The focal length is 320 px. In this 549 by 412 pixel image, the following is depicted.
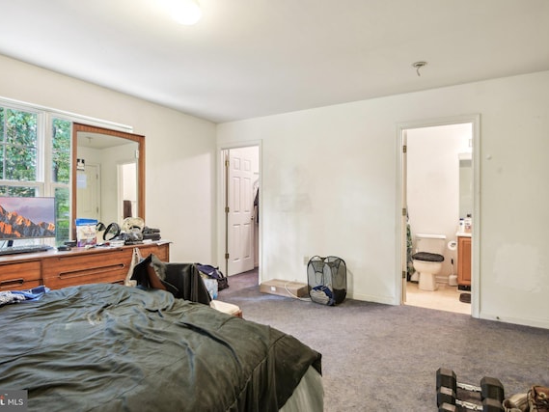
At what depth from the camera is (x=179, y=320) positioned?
4.60ft

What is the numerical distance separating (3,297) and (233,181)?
3906 mm

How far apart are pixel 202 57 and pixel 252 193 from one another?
10.7ft

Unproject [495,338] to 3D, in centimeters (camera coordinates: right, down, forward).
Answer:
(196, 117, 287)

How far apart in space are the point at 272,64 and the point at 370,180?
6.05ft

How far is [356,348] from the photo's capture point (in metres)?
2.64

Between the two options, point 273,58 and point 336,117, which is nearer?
point 273,58

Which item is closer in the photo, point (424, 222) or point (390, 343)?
point (390, 343)

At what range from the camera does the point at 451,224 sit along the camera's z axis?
16.3 feet

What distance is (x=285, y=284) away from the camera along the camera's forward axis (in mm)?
4273

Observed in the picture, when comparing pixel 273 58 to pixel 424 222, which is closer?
pixel 273 58

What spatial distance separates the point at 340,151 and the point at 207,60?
6.63ft

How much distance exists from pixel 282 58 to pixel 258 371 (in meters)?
2.56

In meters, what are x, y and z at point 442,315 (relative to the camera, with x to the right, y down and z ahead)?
(1.80, 1.17, 3.47)

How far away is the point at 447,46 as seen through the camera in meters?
2.62

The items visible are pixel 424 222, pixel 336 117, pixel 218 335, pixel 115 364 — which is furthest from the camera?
pixel 424 222

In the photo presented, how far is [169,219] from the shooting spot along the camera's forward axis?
429 centimetres

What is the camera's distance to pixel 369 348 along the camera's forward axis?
264 centimetres

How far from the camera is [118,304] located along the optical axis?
1650 millimetres

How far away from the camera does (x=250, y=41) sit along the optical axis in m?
2.55

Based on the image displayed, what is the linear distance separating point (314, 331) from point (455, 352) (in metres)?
1.16

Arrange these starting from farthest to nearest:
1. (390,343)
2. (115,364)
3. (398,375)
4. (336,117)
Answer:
(336,117)
(390,343)
(398,375)
(115,364)

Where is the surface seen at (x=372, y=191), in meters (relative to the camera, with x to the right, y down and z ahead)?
(1.20, -0.18, 3.92)
